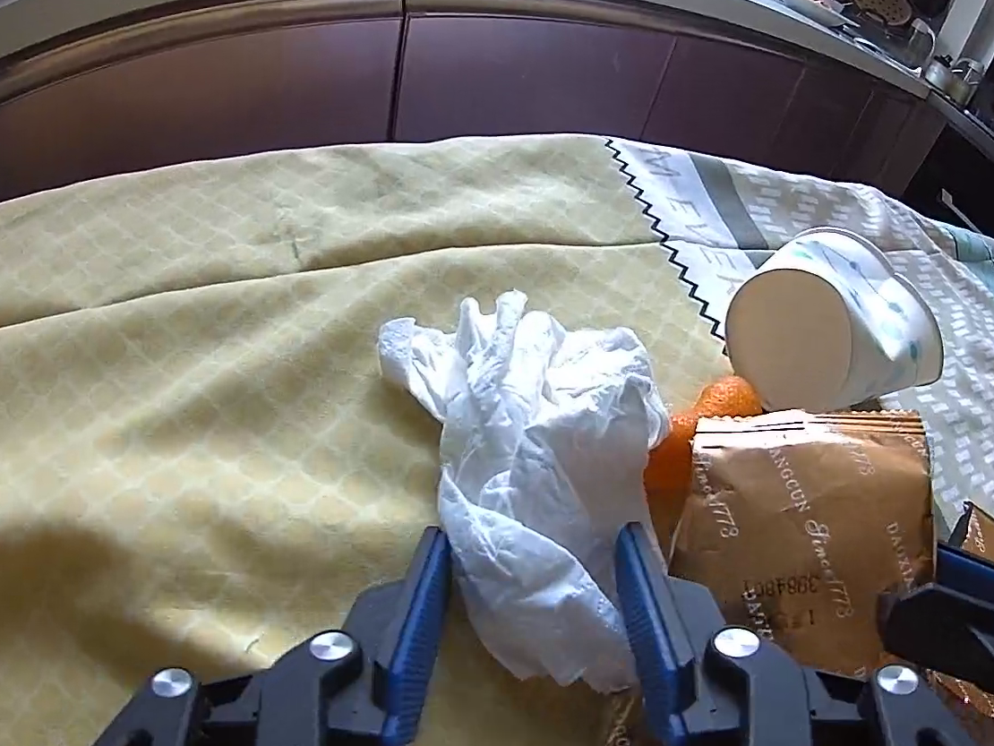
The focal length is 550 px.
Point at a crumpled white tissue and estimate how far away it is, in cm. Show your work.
Position in the image: (544, 450)
Edges: (443, 527), (648, 455)
Apparent span = sqrt((648 - 443)^2 + (527 - 455)^2) = 217 px
Real span ≈ 4.6 cm
Distance = focal length * real span / apparent span = 550 * 4.6 / 217 = 11.7 cm
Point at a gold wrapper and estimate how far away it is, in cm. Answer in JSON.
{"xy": [813, 521], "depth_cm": 10.2}
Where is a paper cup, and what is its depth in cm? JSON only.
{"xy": [831, 324], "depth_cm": 15.1}
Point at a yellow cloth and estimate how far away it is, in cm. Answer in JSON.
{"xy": [124, 378], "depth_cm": 12.8}
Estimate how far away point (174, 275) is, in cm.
15.5
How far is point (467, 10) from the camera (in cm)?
38.7
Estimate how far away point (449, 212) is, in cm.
19.9
